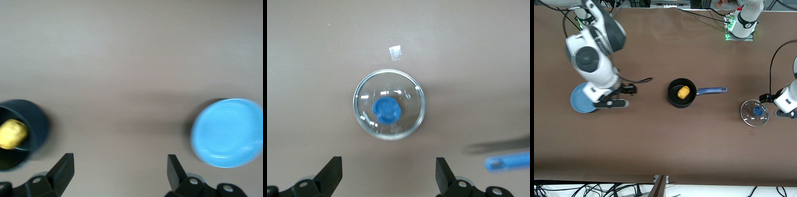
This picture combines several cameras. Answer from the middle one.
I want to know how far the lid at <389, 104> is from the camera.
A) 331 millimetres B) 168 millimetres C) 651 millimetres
A) 331 millimetres
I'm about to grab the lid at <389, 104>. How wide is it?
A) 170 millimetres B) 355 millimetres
A) 170 millimetres
